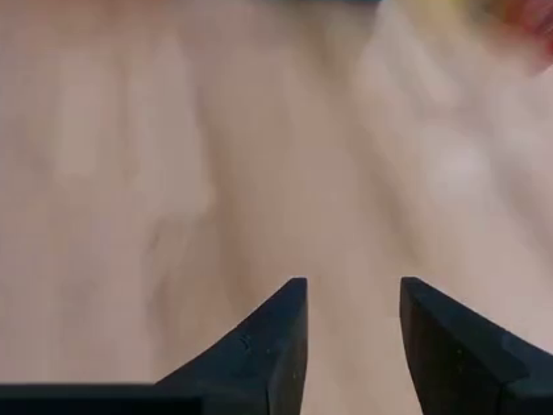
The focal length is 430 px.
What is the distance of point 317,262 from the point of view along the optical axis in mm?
283

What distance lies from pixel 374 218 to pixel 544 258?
0.149 metres

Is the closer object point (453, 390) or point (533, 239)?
point (453, 390)

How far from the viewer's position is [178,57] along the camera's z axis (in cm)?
37.5

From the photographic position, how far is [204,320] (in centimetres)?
24.6

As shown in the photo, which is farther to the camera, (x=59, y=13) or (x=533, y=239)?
(x=59, y=13)

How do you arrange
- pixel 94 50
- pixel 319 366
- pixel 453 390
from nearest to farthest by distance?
pixel 453 390
pixel 319 366
pixel 94 50

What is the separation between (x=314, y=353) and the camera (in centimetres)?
24.6

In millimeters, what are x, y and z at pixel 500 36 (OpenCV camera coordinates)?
(299, -228, 546)

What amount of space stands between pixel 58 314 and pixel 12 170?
0.337ft

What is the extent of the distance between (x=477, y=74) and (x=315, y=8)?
0.197 meters

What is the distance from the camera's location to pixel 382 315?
269mm

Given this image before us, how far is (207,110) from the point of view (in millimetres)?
345

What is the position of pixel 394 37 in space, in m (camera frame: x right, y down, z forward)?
(0.134, -0.191, 0.475)

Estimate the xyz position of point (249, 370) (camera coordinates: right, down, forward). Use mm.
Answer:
(-4, 23, 61)

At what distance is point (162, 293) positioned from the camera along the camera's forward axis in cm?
25.1

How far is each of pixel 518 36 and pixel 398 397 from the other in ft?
1.751

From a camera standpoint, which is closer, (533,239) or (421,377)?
(421,377)

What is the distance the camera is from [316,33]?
1.459ft

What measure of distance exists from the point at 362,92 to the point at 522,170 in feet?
0.557

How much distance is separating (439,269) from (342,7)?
0.334 metres

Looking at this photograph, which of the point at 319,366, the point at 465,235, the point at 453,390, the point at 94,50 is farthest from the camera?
the point at 94,50

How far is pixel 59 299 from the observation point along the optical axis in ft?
0.781
